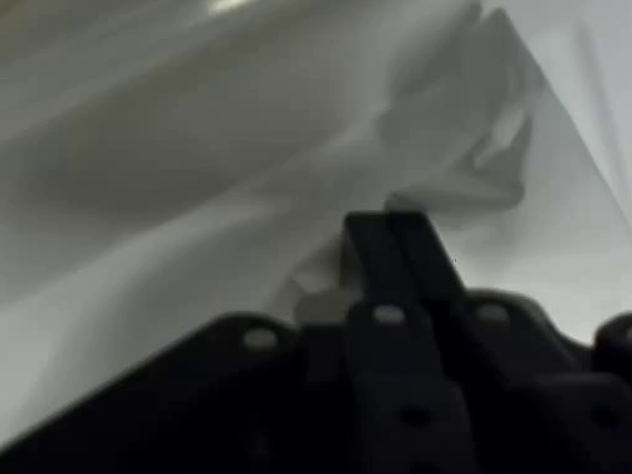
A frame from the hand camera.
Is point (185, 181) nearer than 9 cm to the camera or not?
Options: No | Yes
No
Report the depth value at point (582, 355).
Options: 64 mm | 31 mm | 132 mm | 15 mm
132 mm
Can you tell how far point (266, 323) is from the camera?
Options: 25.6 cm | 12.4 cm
12.4 cm
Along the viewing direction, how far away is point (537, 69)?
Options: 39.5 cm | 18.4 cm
18.4 cm
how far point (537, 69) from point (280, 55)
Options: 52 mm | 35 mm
52 mm
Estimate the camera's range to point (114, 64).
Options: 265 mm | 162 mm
162 mm
